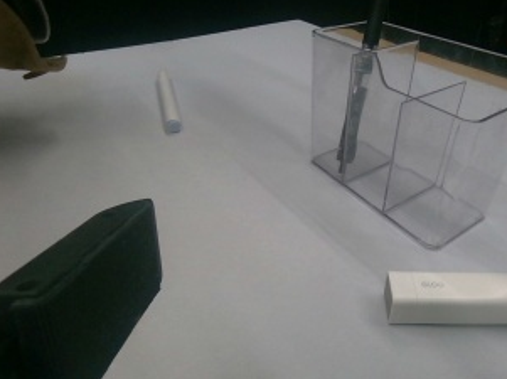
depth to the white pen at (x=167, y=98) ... 38 cm
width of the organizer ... 13 cm
